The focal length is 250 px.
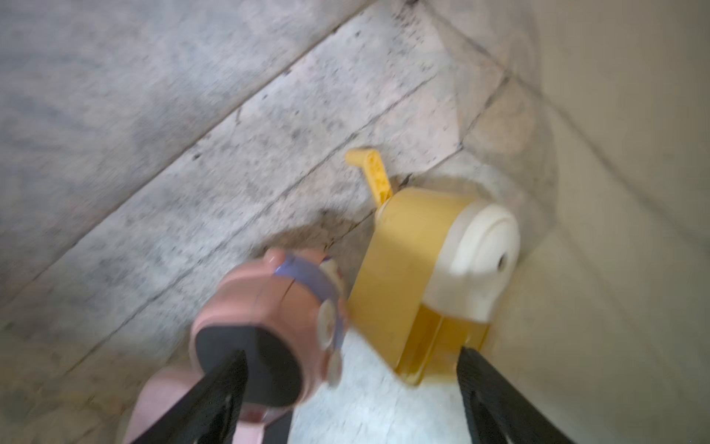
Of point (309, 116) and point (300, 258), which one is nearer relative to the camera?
point (300, 258)

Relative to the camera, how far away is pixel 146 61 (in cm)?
16.7

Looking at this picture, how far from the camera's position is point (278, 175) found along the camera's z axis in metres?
0.178

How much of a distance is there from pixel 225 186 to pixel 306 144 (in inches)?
2.49

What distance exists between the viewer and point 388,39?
0.180 metres

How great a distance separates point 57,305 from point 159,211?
8.4cm

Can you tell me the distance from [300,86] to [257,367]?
16.5cm

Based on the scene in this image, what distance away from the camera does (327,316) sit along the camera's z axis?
0.131 meters

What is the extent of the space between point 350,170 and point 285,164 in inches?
1.84

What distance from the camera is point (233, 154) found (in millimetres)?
175

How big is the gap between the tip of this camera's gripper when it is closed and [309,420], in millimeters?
113

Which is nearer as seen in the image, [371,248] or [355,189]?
[371,248]

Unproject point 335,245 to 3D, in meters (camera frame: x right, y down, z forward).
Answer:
(-0.013, 0.018, 0.188)

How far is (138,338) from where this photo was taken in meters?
0.171

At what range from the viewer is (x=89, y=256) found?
164 mm

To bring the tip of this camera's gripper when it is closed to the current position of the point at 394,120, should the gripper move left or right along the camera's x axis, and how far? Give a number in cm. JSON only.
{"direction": "right", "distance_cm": 3.1}

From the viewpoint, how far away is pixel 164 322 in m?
0.173

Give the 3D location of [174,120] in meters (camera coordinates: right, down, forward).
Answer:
(-0.123, -0.064, 0.171)

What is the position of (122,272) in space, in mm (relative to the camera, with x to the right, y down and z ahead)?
(-156, 33, 168)

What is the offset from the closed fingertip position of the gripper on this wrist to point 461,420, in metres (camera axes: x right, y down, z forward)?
(0.067, 0.065, 0.059)

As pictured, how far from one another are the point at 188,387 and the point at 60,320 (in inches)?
4.72

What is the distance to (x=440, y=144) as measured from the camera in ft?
0.620

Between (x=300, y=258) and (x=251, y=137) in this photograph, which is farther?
(x=251, y=137)

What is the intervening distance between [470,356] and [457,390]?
0.300 feet

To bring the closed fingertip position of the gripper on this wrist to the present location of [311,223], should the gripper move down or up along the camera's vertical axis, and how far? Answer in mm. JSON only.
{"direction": "up", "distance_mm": 48}
